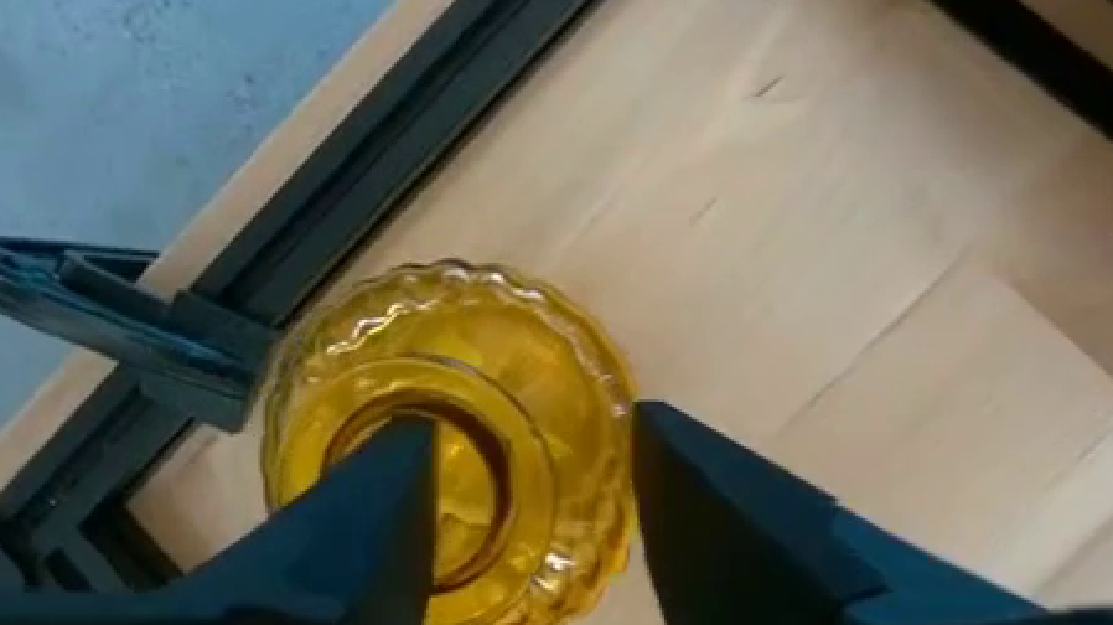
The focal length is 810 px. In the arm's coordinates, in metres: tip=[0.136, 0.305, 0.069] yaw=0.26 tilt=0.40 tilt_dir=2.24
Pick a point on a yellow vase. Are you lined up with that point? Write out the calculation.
Yellow vase: pixel (452, 447)
Spot straight below the gripper: (532, 433)
Error right in the picture ≈ -0.008 m
Error up in the picture ≈ 0.000 m
Picture right, in the arm's axes = (cos(yaw), sin(yaw)) = (cos(0.26), sin(0.26)) = (0.966, 0.257)
Picture up, in the arm's axes = (-sin(yaw), cos(yaw)) = (-0.257, 0.966)
Move = error right × picture right + error up × picture up = -0.008 × (0.966, 0.257) + 0.000 × (-0.257, 0.966) = (-0.008, -0.002) m
Target = tip + move = (0.136, 0.305) + (-0.008, -0.002) = (0.128, 0.303) m
Distance to move = √((-0.008)² + (-0.002)²) = 0.008 m
Lined up (within 0.02 m)? 0.008 < 0.02, so yes
